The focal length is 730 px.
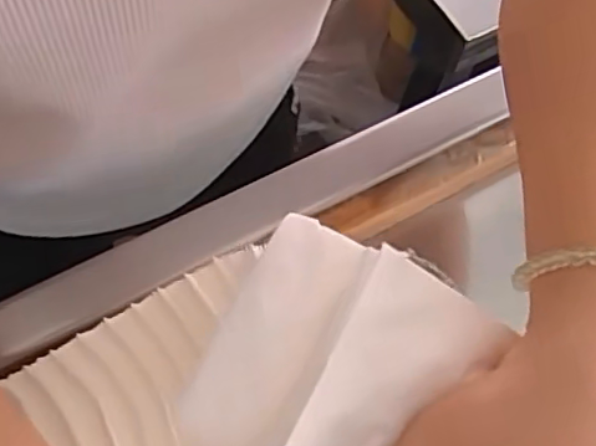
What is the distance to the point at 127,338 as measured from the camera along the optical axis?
326mm

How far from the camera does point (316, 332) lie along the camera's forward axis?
276 millimetres

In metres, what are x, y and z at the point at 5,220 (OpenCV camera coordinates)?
(-0.189, -0.002, 0.465)

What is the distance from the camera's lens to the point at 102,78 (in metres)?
0.316

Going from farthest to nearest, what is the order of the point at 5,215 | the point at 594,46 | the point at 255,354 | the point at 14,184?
the point at 5,215 > the point at 14,184 > the point at 594,46 > the point at 255,354

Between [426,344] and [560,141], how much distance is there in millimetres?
106

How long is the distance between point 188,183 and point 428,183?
6.61 inches

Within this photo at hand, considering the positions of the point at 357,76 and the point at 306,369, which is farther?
the point at 357,76

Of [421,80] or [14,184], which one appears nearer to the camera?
[14,184]

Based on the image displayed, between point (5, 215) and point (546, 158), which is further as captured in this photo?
point (5, 215)

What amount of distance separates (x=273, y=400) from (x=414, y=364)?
0.054m

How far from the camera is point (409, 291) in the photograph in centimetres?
27.8

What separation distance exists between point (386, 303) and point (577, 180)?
0.098 m

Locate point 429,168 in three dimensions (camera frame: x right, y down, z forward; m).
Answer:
(0.082, -0.035, 0.455)

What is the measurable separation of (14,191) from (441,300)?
0.853 ft

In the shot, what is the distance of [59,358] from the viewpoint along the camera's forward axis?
1.047ft

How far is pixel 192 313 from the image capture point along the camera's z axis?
336mm

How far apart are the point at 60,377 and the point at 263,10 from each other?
0.621ft

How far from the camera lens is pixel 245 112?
45.5 cm

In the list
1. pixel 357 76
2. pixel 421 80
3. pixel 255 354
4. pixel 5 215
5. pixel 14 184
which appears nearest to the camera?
pixel 255 354

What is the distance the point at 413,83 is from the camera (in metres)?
0.729

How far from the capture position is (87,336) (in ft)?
1.064

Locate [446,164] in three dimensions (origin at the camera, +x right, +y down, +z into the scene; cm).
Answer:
(9.3, -3.7, 45.8)
